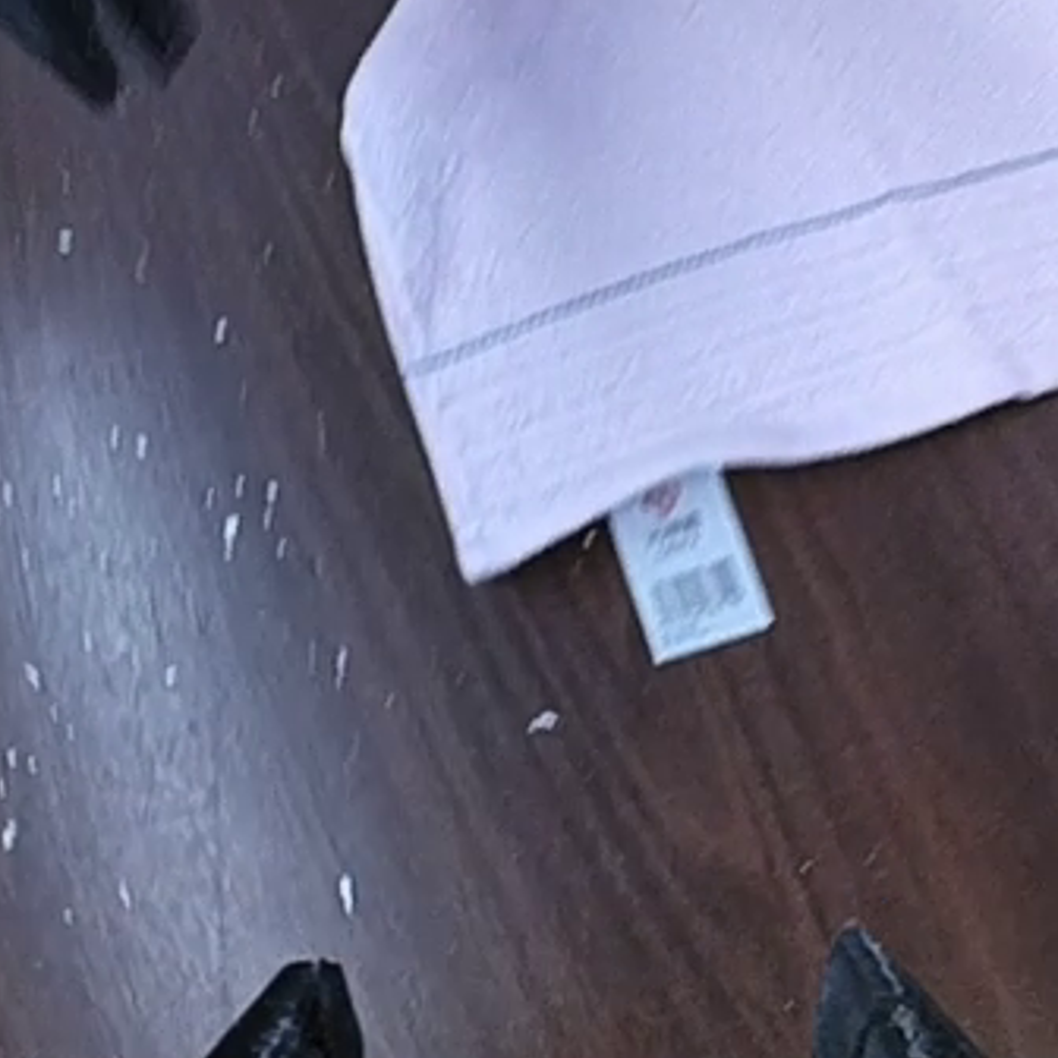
How far away from the viewer does the towel at 776,143 sit (millimeters)? Just the number. 311
What width must the gripper clear to close on the small white label (millimeters)? Just the number. 32
How long is the small white label (millimeters)? Just the number. 45
how far away is the small white label at 684,552 from the towel at 776,143
In millimeters, please. Just the number. 128
Need depth of the small white label from the camera. In millimeters, please. Just the number. 276
